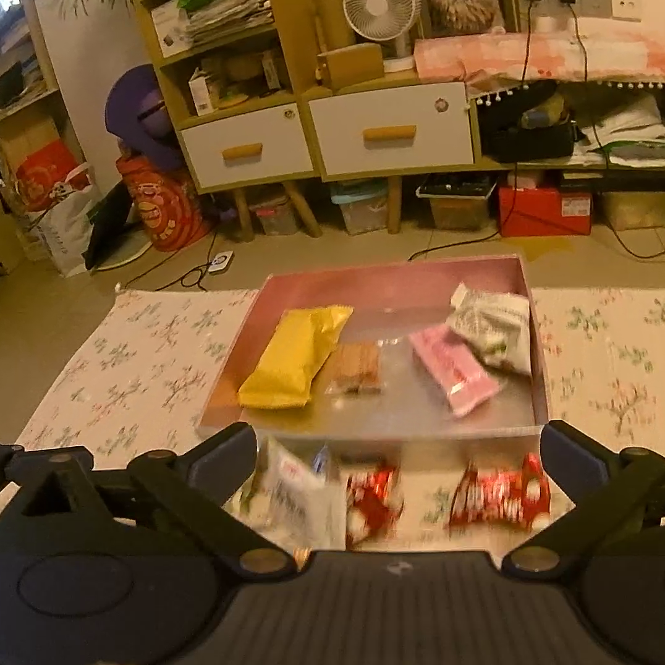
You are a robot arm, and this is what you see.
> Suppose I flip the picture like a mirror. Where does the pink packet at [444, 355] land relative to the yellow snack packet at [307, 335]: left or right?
Left
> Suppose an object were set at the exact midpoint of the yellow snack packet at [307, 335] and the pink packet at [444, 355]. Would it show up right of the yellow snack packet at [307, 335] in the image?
Yes
